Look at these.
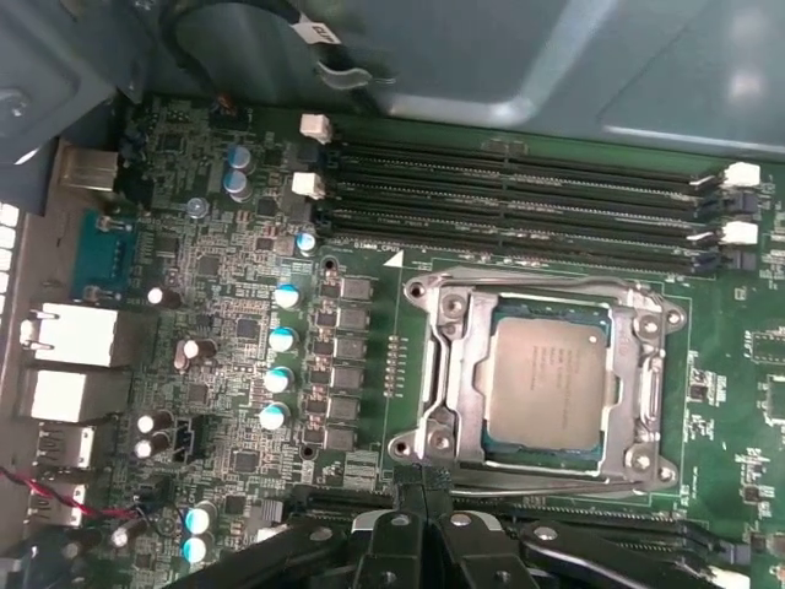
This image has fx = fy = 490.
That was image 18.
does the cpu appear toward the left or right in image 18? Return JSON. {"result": "right"}
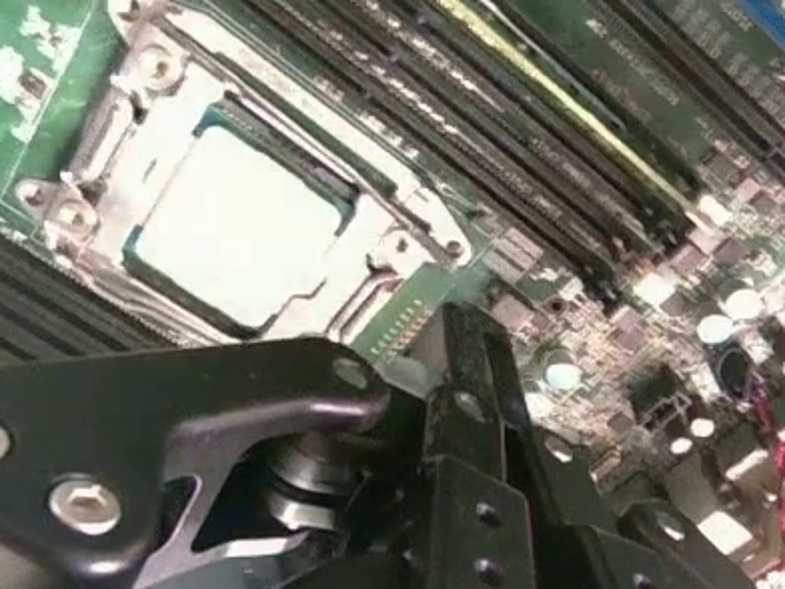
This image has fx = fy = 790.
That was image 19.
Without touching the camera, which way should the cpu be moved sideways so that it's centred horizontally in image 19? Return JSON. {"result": "right"}
